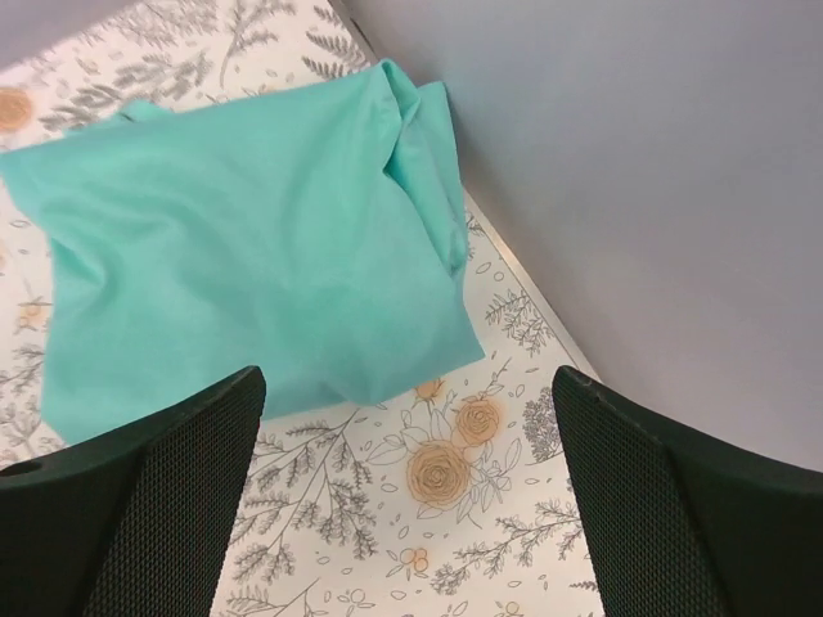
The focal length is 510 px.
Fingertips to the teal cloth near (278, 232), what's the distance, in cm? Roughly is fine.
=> 17 cm
